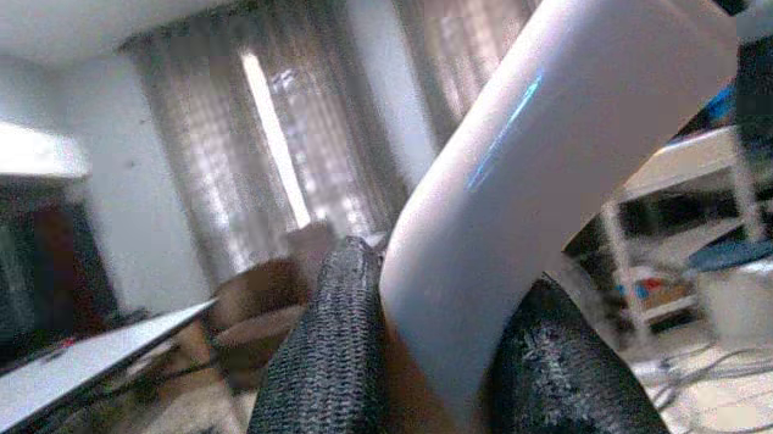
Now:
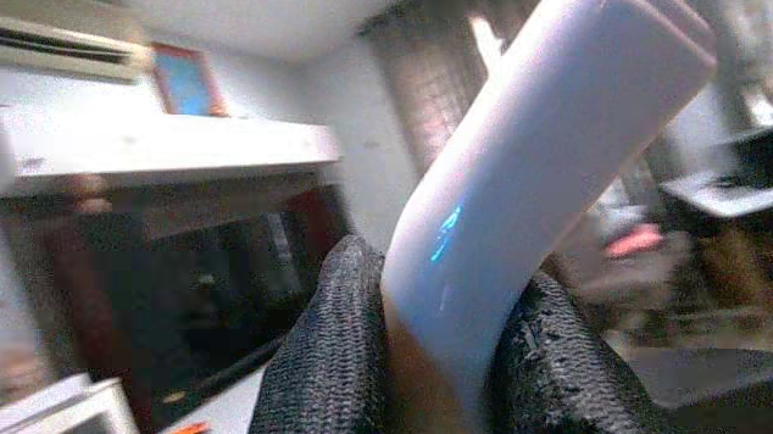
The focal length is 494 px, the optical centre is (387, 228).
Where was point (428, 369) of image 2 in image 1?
moved
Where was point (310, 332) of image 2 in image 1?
on the gripper
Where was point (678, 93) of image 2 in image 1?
on the gripper
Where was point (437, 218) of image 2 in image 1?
moved
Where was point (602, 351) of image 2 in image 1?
on the gripper
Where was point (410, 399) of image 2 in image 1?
on the gripper
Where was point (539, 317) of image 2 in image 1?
on the gripper
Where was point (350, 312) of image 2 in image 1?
on the gripper
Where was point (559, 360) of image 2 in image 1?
on the gripper
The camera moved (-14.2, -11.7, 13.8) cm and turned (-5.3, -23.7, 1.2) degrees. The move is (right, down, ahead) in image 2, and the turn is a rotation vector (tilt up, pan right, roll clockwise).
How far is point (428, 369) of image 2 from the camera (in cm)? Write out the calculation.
In image 1: it moved, so can't triangulate
Depth by eye ≈ 7.5 cm
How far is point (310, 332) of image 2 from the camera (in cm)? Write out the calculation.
In image 1: it moves with the camera, so can't triangulate
Depth by eye ≈ 6.7 cm
